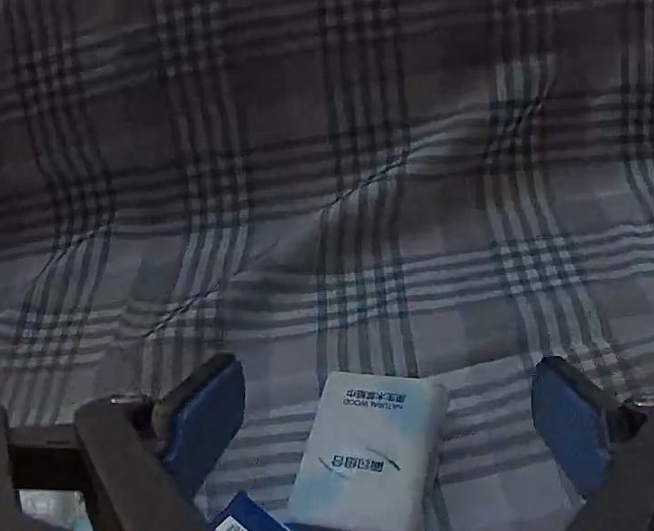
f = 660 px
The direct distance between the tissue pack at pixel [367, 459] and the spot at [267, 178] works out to 203 millimetres.
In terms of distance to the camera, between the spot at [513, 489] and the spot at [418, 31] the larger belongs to the spot at [418, 31].
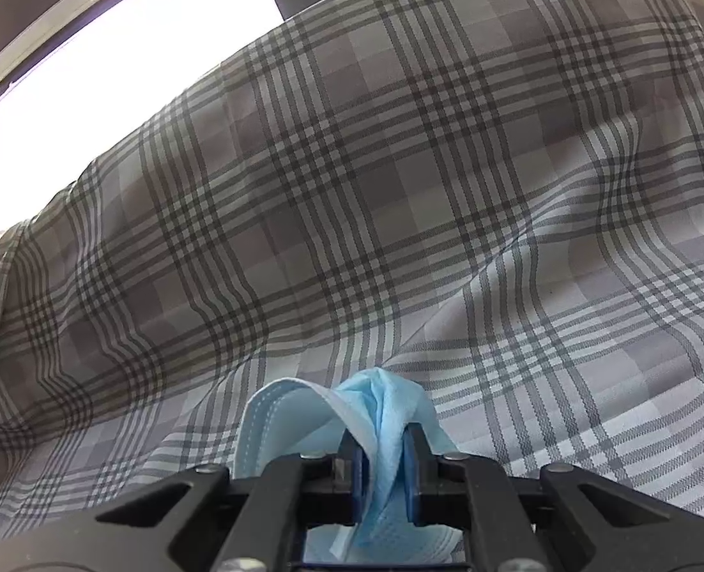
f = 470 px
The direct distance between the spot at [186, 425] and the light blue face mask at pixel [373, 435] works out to 215 millimetres.
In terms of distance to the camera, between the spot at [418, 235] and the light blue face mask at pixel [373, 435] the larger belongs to the spot at [418, 235].
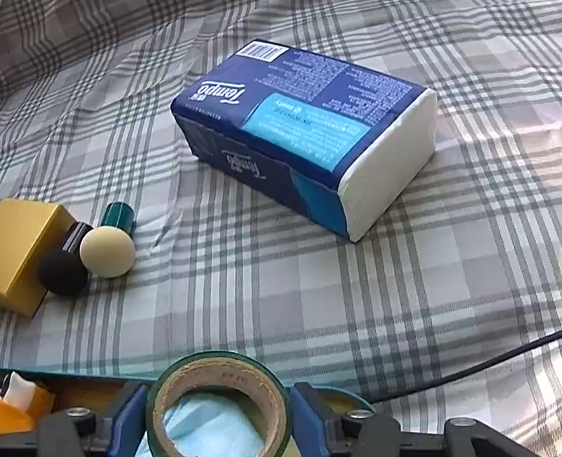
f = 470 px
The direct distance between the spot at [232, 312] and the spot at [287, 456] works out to 94 millimetres.
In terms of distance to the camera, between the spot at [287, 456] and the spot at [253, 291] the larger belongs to the spot at [253, 291].
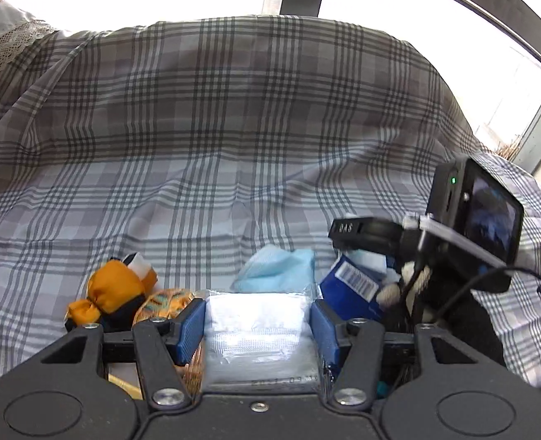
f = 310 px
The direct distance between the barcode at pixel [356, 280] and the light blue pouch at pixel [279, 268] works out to 70 millimetres.
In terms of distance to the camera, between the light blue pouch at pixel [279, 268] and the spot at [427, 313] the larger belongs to the light blue pouch at pixel [279, 268].
